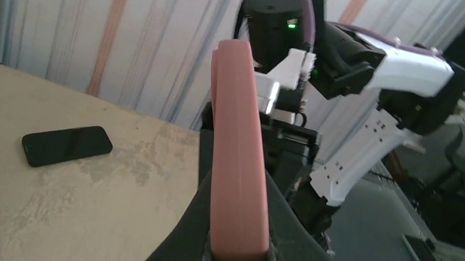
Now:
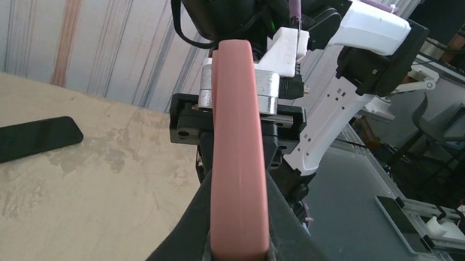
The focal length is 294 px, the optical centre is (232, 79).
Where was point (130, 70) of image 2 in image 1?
[160, 85]
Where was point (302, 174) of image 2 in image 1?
[328, 203]
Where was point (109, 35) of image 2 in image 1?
[143, 51]
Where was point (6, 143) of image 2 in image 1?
[43, 148]
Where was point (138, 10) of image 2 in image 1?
[173, 28]
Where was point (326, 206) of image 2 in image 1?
[349, 240]
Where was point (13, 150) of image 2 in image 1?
[48, 155]
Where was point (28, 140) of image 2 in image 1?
[62, 147]
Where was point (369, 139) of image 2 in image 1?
[397, 170]
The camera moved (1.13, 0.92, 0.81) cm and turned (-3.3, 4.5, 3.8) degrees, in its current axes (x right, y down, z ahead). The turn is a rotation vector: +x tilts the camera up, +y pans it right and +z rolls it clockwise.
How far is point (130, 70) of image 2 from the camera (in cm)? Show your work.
Same point in image 1: (160, 85)
Lens distortion: small
Corrected for the turn = (160, 85) rotated by (3.3, -4.5, -3.8) degrees = (135, 74)
Parallax in x = 135 - 130 = 5 px, too small to triangulate
Estimated depth: about 76.6 cm
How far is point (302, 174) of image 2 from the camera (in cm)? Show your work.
Same point in image 1: (328, 203)
Lens distortion: small
Corrected for the turn = (328, 203) rotated by (3.3, -4.5, -3.8) degrees = (308, 175)
Parallax in x = 308 - 302 = 6 px, too small to triangulate
Estimated depth: about 53.5 cm
